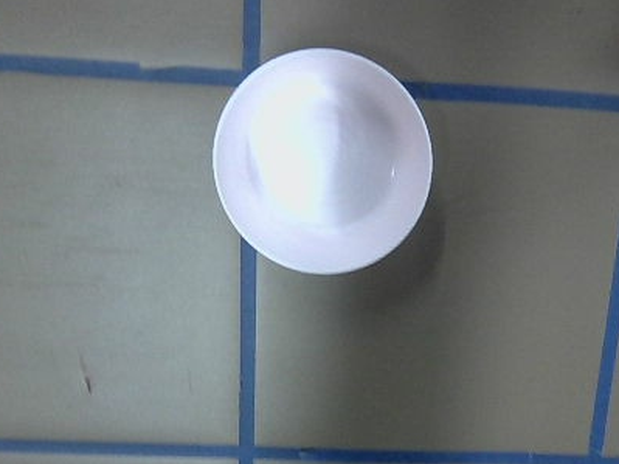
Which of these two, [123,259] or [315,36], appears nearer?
[315,36]

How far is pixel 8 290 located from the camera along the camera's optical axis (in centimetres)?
46.5

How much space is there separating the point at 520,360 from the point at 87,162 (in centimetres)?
29.8

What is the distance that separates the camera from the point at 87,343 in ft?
1.54

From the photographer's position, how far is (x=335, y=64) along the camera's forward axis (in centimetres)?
39.7

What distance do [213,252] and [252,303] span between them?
40 mm

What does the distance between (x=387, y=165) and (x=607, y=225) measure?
0.15 meters

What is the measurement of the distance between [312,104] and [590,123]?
168mm

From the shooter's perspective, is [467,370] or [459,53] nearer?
[459,53]

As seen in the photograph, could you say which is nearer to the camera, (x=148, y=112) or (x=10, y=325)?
(x=148, y=112)

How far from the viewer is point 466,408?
0.47 meters

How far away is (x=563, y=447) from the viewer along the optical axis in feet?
1.55

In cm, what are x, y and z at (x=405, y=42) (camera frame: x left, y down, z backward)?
(-5.6, -11.0, -42.5)

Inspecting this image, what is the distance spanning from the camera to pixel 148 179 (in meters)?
0.45

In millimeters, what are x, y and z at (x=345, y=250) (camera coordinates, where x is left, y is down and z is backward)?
(-21, 11, -425)

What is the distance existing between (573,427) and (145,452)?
290mm

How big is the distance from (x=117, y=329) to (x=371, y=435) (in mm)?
179

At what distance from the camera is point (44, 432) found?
0.48 m

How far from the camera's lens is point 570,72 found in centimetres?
42.4

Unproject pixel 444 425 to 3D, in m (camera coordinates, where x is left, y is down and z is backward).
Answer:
(-0.091, 0.131, -0.472)

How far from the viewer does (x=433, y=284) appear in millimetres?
453
